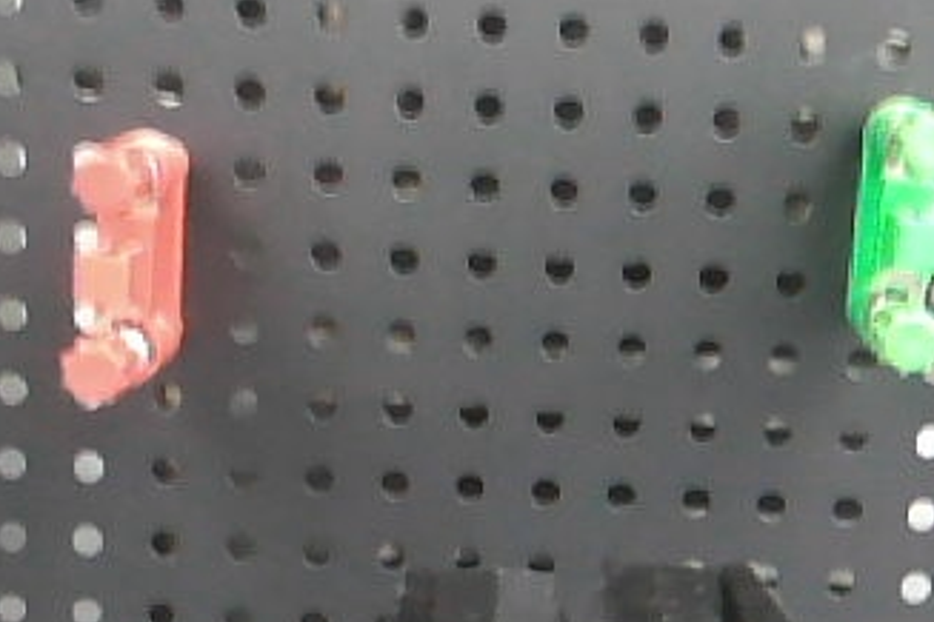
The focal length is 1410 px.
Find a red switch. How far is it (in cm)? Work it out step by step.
Position in the image: (129, 175)
Endpoints: (120, 393), (131, 131)
Apparent size = √((131 - 120)² + (393 - 131)²) = 262 px
Real size ≈ 5.2 cm
Depth = focal length · real size / apparent size = 1410 · 5.2 / 262 = 28.0 cm
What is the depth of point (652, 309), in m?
0.300
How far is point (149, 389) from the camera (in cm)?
30.1
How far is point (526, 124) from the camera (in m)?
0.294
